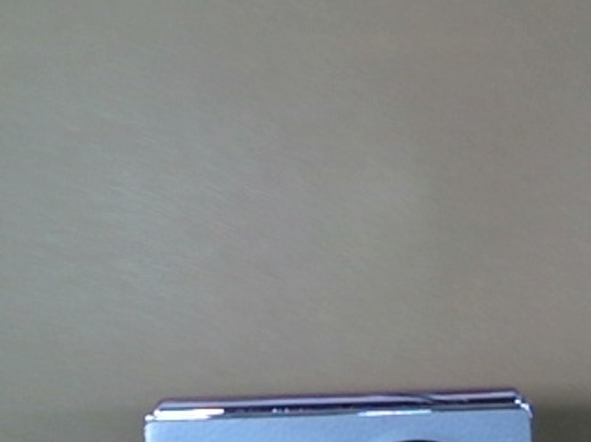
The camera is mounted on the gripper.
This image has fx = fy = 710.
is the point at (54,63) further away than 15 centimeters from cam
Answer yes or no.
Yes.
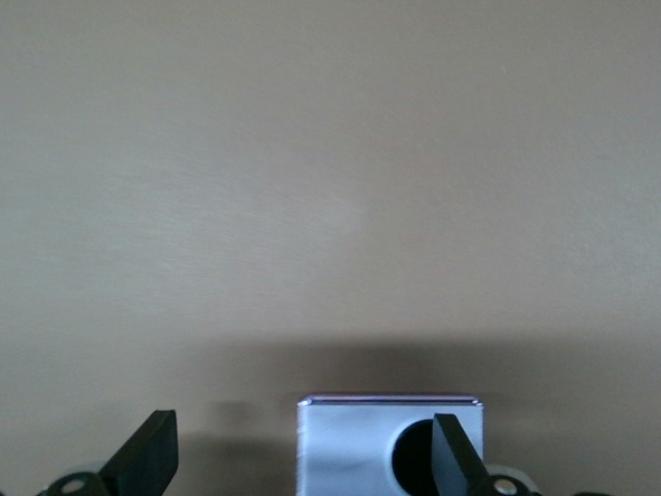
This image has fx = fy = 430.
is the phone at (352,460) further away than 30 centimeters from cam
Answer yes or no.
No.
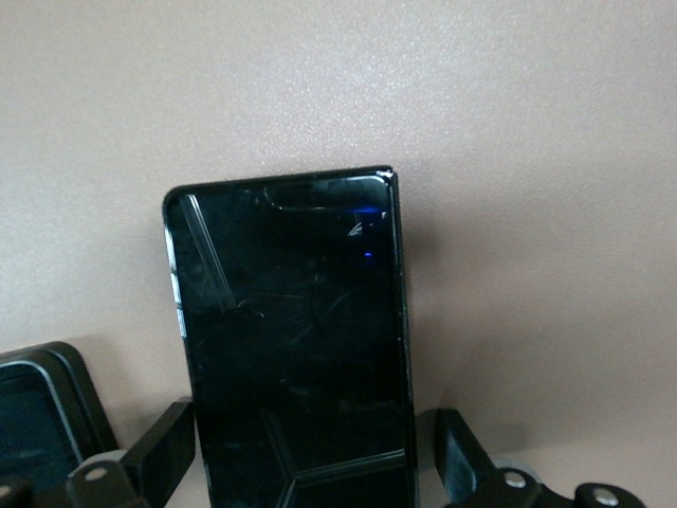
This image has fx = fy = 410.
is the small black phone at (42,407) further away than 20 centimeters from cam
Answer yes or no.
No.
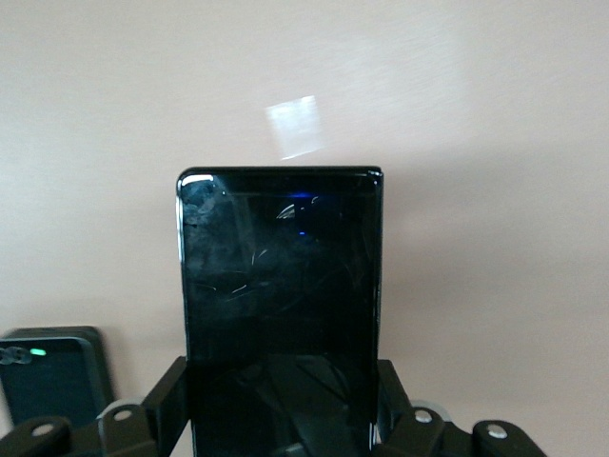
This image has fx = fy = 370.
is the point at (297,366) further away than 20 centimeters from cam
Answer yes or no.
No.
